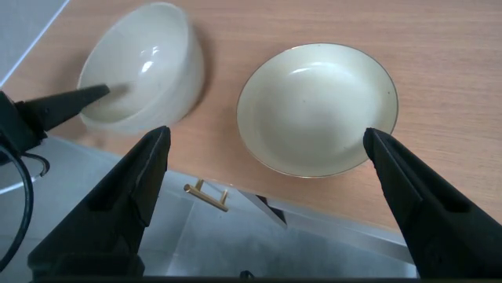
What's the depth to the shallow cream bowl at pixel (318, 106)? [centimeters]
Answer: 28.9
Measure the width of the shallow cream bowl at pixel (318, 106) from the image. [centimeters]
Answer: 16.9
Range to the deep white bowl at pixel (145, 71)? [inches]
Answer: 15.7
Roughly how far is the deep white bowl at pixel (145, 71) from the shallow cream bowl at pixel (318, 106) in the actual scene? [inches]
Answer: 10.7
